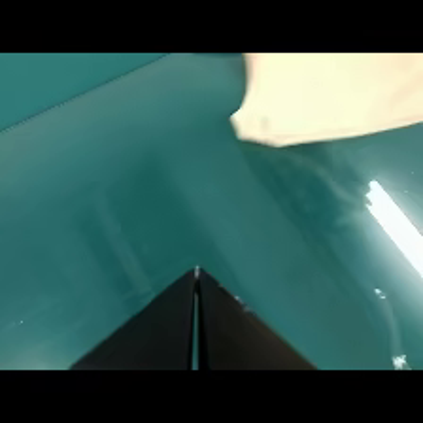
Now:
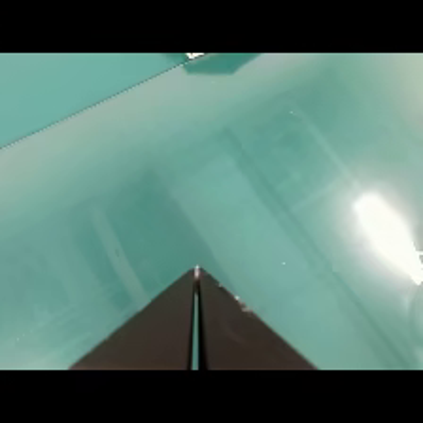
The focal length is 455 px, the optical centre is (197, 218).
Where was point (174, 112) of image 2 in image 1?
[177, 97]
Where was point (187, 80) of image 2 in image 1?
[191, 65]
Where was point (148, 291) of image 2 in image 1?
[148, 278]
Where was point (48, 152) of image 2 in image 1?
[49, 135]
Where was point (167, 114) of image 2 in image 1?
[170, 99]
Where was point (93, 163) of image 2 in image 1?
[95, 148]
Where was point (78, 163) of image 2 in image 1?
[79, 147]
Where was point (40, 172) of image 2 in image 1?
[41, 156]
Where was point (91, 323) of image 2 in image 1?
[91, 309]
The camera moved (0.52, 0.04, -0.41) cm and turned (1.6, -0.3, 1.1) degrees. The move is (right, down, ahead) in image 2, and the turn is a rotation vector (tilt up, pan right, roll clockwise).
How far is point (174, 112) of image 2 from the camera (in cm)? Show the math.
Match in image 1: (177, 97)
Lens distortion: small
With the camera's turn undone = (177, 97) rotated by (-1.6, 0.3, -1.1) degrees = (177, 111)
Disparity in x = 177 − 174 = 3 px, too small to triangulate
Estimated depth ≈ 68.8 cm
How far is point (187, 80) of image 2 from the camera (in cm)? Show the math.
Match in image 1: (191, 65)
Lens distortion: small
With the camera's turn undone = (191, 65) rotated by (-1.6, 0.3, -1.1) degrees = (191, 79)
Disparity in x = 191 − 187 = 4 px, too small to triangulate
Estimated depth ≈ 72.0 cm
